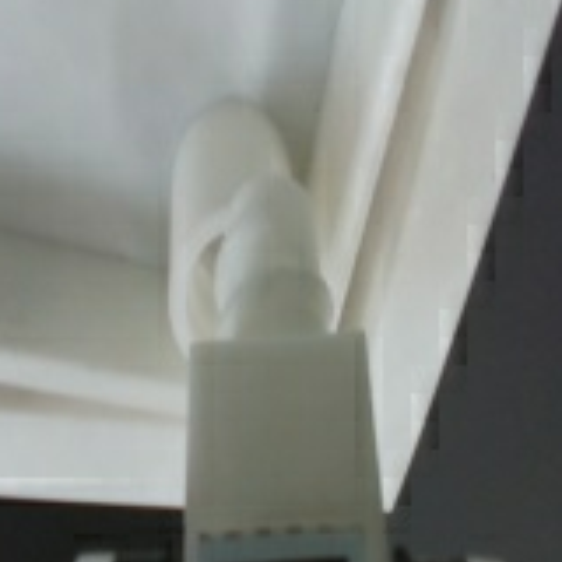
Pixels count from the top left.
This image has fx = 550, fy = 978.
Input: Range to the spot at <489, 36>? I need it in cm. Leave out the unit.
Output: 11.5
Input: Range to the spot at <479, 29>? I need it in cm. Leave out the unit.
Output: 11.5
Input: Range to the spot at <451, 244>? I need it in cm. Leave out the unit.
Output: 13.3
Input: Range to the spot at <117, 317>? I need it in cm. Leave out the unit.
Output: 14.7
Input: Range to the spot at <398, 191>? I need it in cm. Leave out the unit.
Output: 13.2
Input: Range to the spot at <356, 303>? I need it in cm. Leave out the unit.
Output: 14.7
